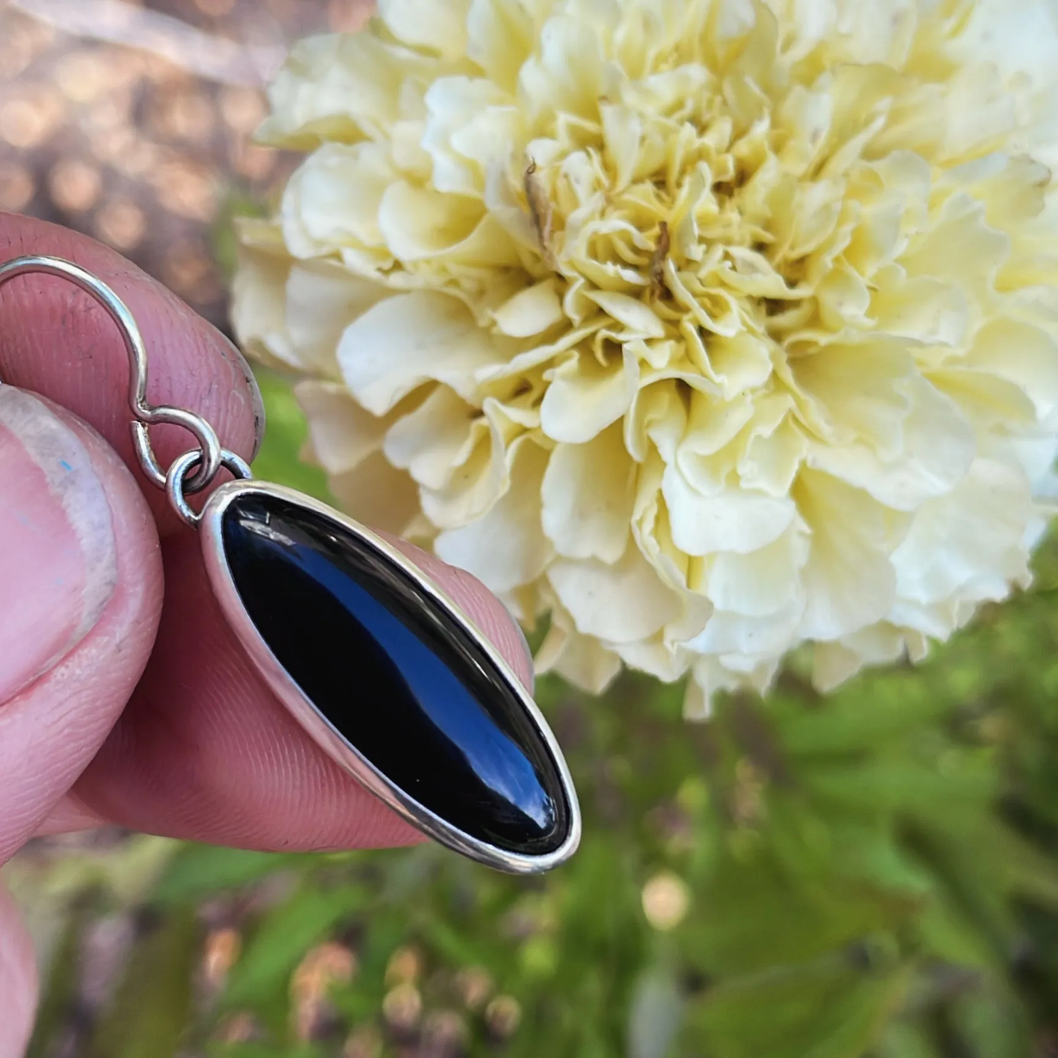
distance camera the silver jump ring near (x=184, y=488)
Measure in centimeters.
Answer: About 8.2 centimeters
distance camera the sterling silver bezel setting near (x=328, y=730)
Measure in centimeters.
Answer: About 7.7 centimeters
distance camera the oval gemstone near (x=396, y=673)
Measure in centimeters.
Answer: About 7.7 centimeters
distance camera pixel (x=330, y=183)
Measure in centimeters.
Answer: About 8.6 centimeters
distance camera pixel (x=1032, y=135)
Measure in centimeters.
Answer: About 8.7 centimeters
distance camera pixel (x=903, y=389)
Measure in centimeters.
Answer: About 8.2 centimeters
